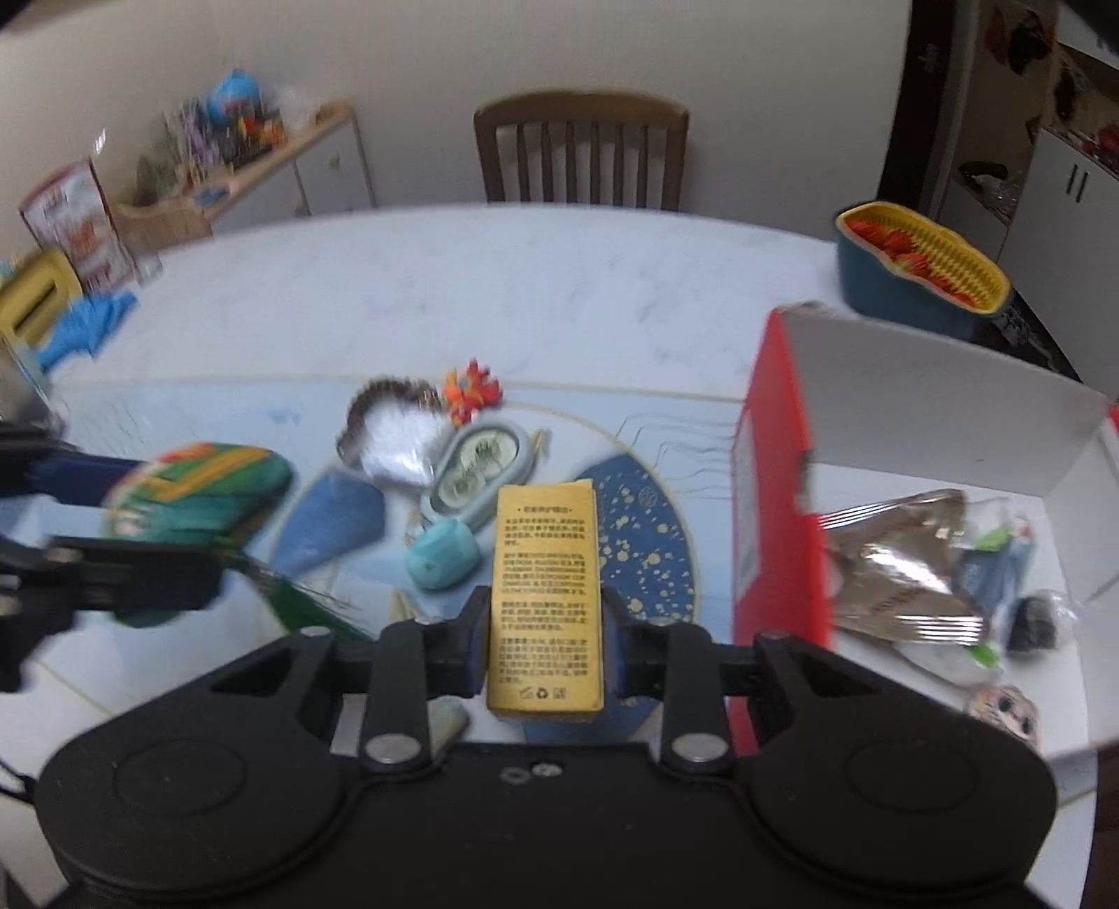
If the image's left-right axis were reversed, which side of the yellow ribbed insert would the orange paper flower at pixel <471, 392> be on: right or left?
right
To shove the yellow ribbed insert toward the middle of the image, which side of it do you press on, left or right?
right
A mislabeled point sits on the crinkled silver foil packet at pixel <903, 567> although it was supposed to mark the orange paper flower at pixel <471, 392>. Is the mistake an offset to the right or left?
right
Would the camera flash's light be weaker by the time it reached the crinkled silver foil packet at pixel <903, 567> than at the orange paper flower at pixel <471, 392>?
no
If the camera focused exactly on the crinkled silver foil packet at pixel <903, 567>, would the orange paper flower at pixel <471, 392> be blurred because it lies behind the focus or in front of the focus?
behind the focus
